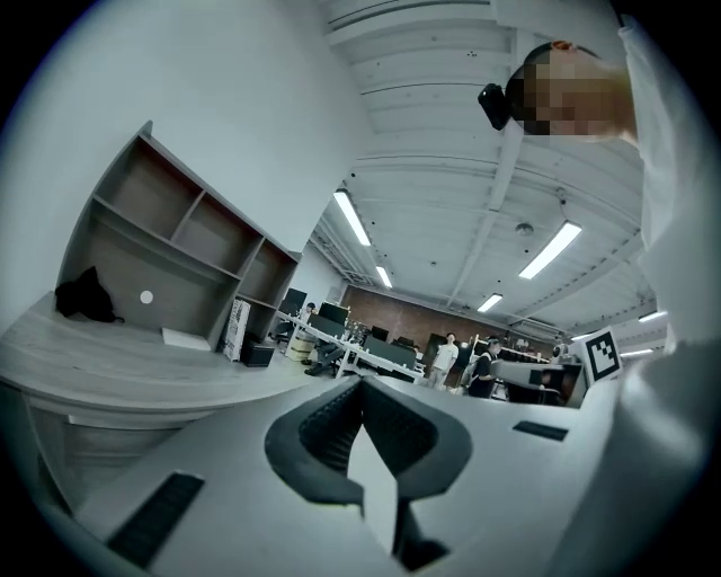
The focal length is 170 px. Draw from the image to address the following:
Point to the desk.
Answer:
(124, 361)

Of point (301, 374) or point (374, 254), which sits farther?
point (374, 254)

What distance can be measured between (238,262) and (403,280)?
4.61m

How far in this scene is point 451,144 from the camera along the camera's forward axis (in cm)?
124.3

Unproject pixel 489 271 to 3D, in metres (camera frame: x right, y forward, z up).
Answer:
(2.545, 2.824, 0.393)

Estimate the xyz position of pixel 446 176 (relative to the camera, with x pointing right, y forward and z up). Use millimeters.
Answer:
(1013, 1611, 1323)

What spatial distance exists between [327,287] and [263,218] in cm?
473.0

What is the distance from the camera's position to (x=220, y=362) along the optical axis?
0.53 m

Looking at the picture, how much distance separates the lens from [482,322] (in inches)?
176.36

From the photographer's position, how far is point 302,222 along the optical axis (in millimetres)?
1010

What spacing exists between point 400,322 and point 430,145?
448.3cm

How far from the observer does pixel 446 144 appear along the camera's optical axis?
1.26m

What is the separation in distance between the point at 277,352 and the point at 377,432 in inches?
145.40

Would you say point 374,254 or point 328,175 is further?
point 374,254

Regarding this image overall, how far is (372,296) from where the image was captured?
18.463 ft

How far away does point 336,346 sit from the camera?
3.44 m

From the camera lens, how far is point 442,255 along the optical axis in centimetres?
307.8

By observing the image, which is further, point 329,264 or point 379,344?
point 329,264
